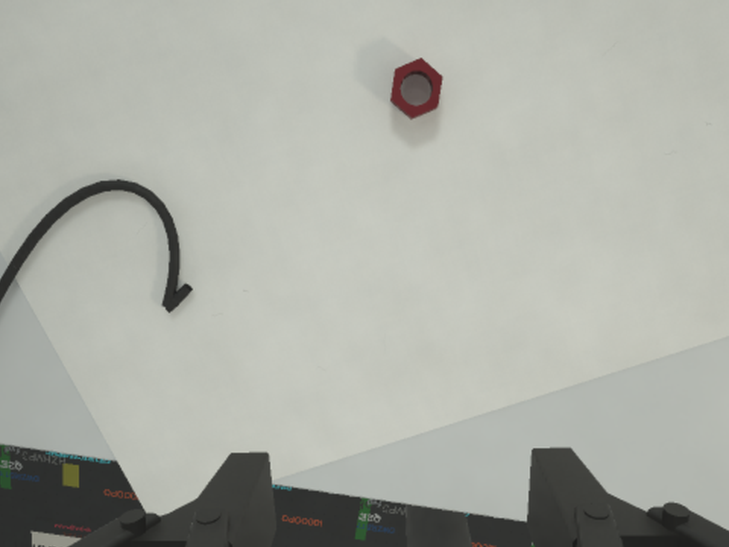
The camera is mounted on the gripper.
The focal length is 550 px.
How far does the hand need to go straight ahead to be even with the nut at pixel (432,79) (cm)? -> 12.0 centimetres along the approach axis.
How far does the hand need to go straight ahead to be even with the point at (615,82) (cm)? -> 13.0 centimetres along the approach axis.
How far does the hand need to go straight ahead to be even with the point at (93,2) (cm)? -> 13.0 centimetres along the approach axis.
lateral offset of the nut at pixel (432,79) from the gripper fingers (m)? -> It comes to 0.013 metres to the right.
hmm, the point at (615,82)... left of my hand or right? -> I'd say right.
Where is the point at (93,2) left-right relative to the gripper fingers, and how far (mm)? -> Probably 123 millimetres to the left.
